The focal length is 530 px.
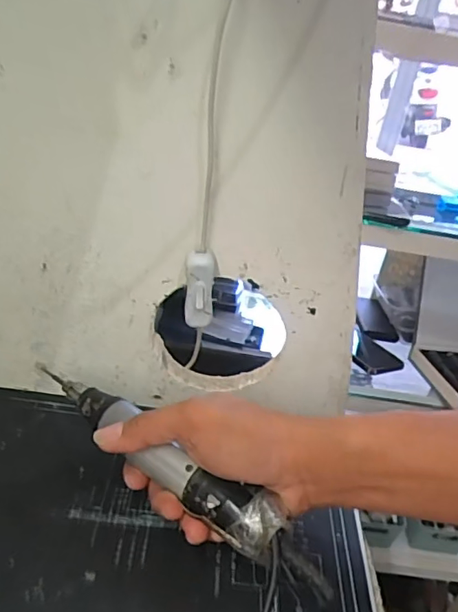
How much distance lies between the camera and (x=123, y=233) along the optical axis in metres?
0.35

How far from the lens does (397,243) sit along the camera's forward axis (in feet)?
2.04

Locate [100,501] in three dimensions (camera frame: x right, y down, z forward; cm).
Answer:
(-8.7, 13.2, 35.4)

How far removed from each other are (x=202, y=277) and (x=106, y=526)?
174 millimetres

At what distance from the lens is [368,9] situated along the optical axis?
284mm

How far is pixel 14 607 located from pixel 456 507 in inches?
10.01

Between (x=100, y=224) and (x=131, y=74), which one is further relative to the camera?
(x=100, y=224)

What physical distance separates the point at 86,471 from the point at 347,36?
32.0cm

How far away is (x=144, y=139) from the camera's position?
324 millimetres

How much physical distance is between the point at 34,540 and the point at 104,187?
224 millimetres

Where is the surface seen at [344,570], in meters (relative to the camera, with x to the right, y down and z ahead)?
(0.075, 0.173, 0.338)

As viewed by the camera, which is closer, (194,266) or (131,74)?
(131,74)

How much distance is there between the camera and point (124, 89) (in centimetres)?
31.0

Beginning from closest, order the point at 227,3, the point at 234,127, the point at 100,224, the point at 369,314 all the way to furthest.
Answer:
1. the point at 227,3
2. the point at 234,127
3. the point at 100,224
4. the point at 369,314

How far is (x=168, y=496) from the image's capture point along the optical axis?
1.035ft

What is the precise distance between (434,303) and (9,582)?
75.2cm

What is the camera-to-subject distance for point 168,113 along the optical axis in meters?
0.32

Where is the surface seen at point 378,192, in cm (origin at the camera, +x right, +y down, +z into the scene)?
(21.3, -16.1, 75.3)

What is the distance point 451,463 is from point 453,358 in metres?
0.61

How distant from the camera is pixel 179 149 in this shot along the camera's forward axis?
32.4cm

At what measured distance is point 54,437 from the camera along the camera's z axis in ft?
1.28

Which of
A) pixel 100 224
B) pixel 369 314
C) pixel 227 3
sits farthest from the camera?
pixel 369 314

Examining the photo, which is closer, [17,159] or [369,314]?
[17,159]
